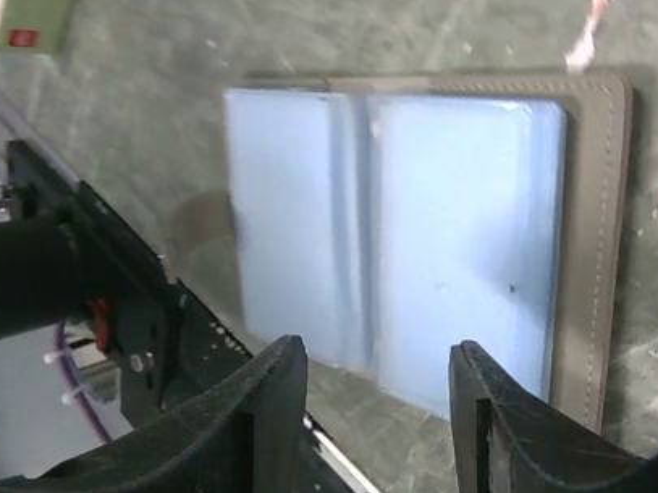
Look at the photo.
What forward distance along the gripper's pointing direction separates the fingertips from the card holder @ [406, 248]?
[A] 5 centimetres
[B] 3 centimetres
[C] 2 centimetres
-> [A] 5 centimetres
